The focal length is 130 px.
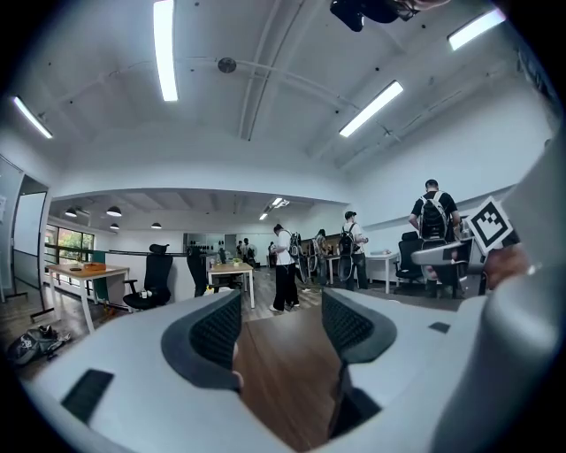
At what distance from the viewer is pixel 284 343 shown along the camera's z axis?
34.4 cm

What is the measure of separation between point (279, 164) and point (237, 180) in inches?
39.40

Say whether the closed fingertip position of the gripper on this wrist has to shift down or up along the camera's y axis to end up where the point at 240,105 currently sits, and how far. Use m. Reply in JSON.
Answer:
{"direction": "up", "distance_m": 2.193}

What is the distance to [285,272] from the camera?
225.3 centimetres

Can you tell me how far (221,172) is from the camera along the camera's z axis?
228.5 centimetres

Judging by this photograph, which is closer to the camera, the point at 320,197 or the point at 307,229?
the point at 320,197

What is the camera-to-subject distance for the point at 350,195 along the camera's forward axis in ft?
11.331

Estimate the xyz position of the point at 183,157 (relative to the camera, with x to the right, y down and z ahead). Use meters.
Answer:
(-1.873, -1.300, 2.043)

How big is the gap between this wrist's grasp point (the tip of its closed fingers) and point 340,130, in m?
2.546

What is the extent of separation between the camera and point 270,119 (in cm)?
220.5

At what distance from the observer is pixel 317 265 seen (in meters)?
3.711

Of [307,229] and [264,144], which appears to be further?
[307,229]

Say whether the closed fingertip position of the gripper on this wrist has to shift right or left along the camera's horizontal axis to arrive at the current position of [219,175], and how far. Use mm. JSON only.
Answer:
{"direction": "left", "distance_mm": 1157}

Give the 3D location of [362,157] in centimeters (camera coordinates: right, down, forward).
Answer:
(202.2, -171.1, 284.1)

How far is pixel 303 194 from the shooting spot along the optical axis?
2.865m

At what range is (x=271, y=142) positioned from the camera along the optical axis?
109.86 inches

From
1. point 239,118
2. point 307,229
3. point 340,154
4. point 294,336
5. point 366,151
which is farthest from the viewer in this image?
point 307,229

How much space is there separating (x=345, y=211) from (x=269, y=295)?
304.0cm

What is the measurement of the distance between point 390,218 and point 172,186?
446.0 cm

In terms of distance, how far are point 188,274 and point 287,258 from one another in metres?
1.666

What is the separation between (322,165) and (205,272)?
11.552ft

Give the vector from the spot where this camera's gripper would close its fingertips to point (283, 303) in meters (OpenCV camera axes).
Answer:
(0.023, 1.324, 2.039)

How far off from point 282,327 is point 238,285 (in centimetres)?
365.7

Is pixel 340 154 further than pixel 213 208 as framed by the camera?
No

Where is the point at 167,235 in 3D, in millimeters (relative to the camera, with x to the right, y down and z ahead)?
(-5016, 477, 4807)

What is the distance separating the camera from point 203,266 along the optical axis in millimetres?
1869

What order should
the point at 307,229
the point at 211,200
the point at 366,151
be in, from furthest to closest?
the point at 307,229 → the point at 211,200 → the point at 366,151
